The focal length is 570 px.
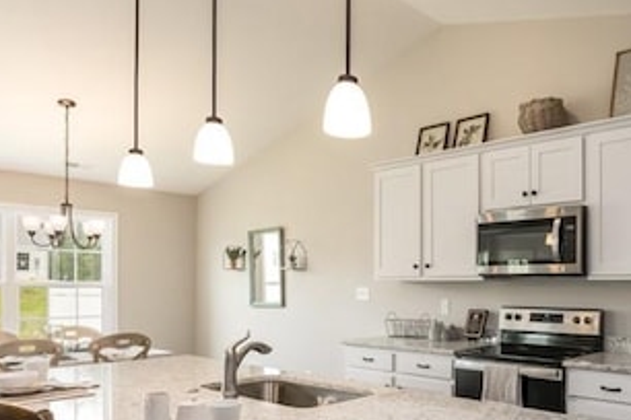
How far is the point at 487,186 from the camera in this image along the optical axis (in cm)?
365

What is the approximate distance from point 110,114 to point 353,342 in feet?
8.63

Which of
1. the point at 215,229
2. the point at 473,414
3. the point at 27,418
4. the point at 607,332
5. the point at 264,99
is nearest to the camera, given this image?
the point at 27,418

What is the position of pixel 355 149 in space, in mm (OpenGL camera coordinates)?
(392, 500, -5125)

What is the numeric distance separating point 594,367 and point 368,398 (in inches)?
55.5

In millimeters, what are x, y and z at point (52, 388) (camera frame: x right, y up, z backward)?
(-942, -682, -2319)

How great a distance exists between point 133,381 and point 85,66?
8.91 ft

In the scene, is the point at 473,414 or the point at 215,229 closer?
the point at 473,414

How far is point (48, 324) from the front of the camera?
19.8 feet

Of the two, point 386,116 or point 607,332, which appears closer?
point 607,332

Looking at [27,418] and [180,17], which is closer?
[27,418]

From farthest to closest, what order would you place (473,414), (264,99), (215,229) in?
(215,229)
(264,99)
(473,414)

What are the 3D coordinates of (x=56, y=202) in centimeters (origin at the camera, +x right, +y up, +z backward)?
(-234, 0, -621)

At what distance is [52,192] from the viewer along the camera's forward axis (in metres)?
6.16

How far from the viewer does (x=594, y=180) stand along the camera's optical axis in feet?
9.97

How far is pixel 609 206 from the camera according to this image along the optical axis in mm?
2958

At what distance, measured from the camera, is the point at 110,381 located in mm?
2502

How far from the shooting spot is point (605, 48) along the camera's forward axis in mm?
3391

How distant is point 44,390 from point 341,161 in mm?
3348

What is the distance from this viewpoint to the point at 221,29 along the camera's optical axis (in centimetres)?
431

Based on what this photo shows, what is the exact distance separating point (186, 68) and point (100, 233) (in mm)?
2363

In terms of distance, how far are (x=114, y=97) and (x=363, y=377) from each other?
2811 mm

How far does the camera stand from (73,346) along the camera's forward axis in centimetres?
540
